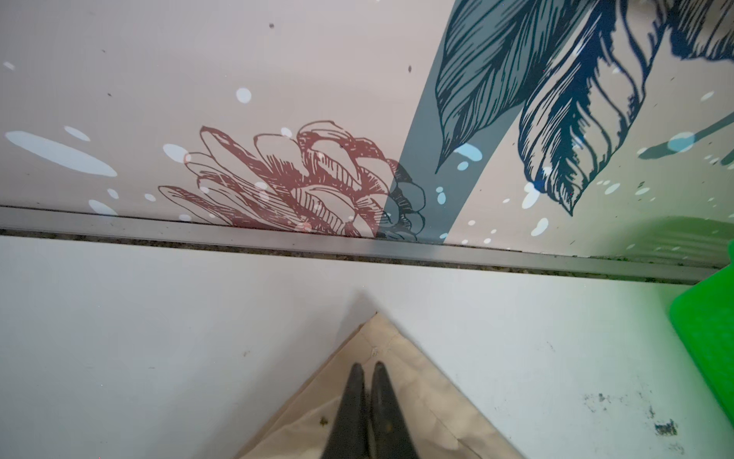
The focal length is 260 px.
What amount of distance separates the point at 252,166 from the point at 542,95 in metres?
0.244

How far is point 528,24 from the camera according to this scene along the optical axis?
6.35 inches

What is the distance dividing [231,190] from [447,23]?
0.221 metres

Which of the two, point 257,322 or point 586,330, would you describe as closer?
point 257,322

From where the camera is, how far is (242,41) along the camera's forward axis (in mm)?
160

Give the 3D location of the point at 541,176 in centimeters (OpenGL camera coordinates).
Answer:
(17.6, 5.0, -26.2)

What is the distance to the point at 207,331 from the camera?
21.0 cm

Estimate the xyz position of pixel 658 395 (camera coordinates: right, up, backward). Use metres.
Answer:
(0.288, -0.153, -0.260)

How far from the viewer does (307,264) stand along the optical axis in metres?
0.257

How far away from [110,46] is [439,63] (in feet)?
0.686

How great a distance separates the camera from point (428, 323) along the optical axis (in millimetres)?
250

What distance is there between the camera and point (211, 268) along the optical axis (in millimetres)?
235

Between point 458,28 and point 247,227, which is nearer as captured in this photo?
point 458,28

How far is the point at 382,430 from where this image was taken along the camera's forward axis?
0.217 ft

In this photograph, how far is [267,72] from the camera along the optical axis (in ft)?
0.573

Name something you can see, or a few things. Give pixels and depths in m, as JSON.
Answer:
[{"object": "beige cloth", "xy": [398, 360], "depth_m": 0.228}]

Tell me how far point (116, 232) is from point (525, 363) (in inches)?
15.99

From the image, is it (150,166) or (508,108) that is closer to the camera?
(508,108)
